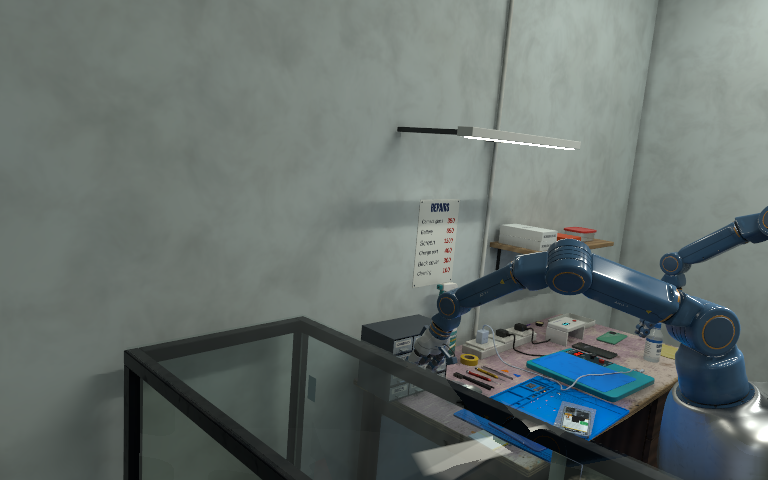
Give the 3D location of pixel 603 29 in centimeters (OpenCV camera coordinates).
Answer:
(98.0, -94.0, 250.8)

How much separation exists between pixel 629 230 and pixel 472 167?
1.468m

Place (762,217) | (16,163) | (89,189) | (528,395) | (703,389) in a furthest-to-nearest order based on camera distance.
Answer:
(528,395)
(762,217)
(703,389)
(89,189)
(16,163)

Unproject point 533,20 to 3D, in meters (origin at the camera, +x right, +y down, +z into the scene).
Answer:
(0.561, -0.824, 2.109)

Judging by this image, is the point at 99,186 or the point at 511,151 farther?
the point at 511,151

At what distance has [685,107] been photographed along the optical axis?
110.60 inches

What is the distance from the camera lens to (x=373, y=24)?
1562mm

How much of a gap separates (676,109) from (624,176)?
0.406m

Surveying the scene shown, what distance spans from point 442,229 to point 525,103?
2.110 ft

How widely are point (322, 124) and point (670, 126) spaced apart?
214.0 cm

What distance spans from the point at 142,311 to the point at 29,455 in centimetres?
34.5

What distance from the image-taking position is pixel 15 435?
1099mm

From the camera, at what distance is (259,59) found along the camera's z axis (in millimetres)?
1333

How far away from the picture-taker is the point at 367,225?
1680 mm

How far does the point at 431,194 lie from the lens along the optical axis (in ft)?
6.117

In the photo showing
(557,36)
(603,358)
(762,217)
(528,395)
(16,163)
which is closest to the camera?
(16,163)

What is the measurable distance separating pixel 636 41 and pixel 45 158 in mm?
2674

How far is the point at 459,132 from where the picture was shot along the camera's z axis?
1.461m

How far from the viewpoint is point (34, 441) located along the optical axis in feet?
3.694

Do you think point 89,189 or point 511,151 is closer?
point 89,189

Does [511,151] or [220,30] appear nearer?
[220,30]

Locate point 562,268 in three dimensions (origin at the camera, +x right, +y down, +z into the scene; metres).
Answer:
(0.376, 0.060, 1.184)

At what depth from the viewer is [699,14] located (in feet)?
8.992
